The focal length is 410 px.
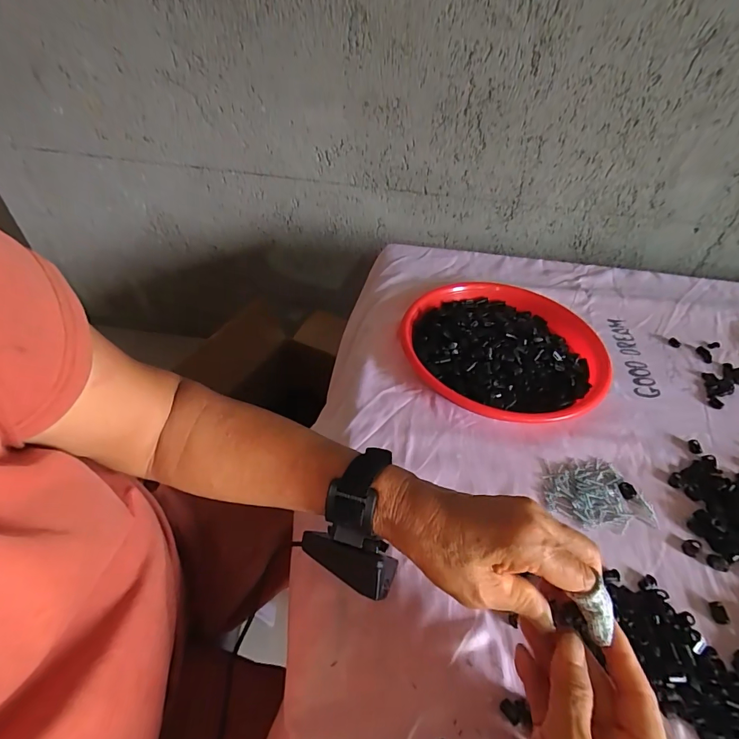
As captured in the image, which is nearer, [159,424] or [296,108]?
[159,424]

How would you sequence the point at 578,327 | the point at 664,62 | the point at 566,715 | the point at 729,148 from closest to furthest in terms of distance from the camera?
the point at 566,715, the point at 578,327, the point at 664,62, the point at 729,148

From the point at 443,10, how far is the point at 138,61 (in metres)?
0.54

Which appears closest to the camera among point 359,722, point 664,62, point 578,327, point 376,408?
point 359,722

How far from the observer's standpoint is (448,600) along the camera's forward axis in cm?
33.3

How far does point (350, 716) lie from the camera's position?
0.28 metres

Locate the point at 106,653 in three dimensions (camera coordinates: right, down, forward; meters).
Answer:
(-0.150, 0.162, 0.234)

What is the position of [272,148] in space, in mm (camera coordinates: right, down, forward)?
(-193, -441, 817)

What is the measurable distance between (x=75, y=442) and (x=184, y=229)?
2.730 feet

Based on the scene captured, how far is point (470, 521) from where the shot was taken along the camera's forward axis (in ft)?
0.86

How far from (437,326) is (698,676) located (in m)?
0.39

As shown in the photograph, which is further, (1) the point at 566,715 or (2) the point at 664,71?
(2) the point at 664,71

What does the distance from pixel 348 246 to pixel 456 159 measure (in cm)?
29.6

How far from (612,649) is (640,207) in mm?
859

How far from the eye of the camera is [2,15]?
70.0 centimetres

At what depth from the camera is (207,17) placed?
0.68 m

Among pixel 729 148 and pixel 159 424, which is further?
pixel 729 148

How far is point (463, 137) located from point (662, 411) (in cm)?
58.9

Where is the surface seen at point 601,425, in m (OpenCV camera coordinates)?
(0.261, 0.063, 0.461)

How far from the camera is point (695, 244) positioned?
0.87 m

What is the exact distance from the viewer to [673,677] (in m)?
0.29

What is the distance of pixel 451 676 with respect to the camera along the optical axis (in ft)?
0.97

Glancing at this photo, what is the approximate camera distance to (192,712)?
35.4cm
